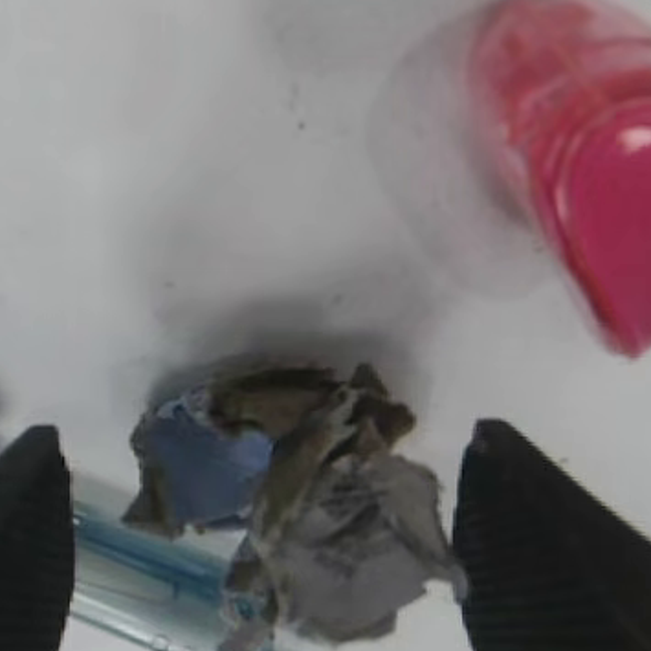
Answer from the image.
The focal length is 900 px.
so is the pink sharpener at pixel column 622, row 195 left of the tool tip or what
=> no
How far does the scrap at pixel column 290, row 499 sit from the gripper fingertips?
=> 1.1 cm
